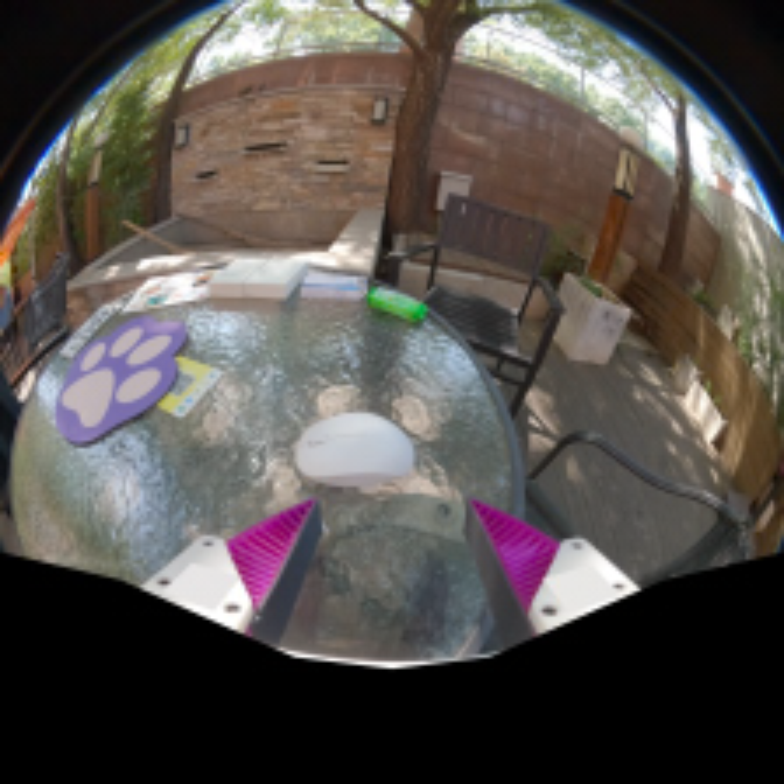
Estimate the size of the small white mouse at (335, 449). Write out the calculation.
Physical size ~ 9.5 cm
Opposite edges: (295, 449), (411, 449)
Apparent size = 411 - 295 = 116 px
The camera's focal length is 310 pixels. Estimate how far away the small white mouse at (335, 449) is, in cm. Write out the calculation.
Depth = focal length * physical size / apparent size = 310 * 9.5 / 116 = 25.4 cm
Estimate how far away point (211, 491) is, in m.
0.212
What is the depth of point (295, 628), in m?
0.148
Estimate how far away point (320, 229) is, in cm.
277.3
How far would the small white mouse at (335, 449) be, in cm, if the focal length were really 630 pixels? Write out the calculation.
Depth = focal length * physical size / apparent size = 630 * 9.5 / 116 = 51.6 cm
